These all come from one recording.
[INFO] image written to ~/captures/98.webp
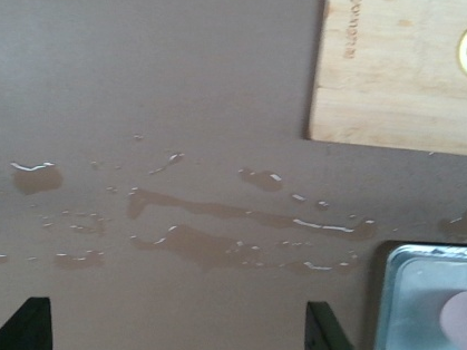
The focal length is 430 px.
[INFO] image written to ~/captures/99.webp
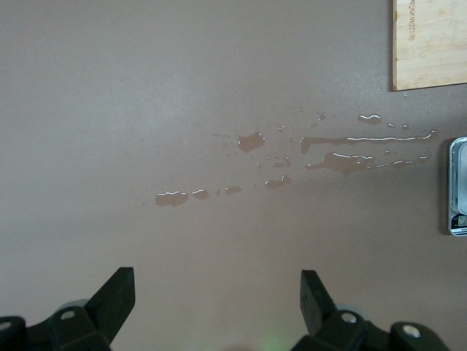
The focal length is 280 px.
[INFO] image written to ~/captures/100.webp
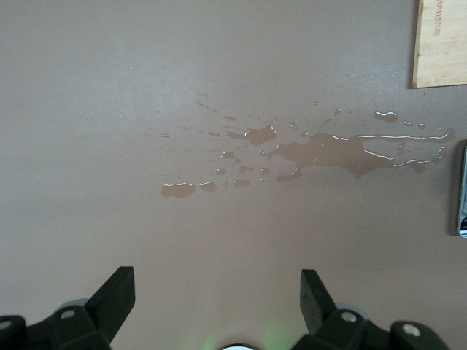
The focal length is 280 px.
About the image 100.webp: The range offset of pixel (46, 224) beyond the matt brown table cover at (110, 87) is 8 centimetres.
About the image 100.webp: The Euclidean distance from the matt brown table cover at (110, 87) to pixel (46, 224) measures 35 centimetres.
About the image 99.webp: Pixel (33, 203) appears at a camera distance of 63 centimetres.
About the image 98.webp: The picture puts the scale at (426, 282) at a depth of 46 centimetres.
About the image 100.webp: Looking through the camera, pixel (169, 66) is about 53 centimetres away.
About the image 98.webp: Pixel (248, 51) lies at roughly 44 centimetres from the camera.
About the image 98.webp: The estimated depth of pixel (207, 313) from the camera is 49 centimetres.
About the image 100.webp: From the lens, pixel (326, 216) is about 60 centimetres away.
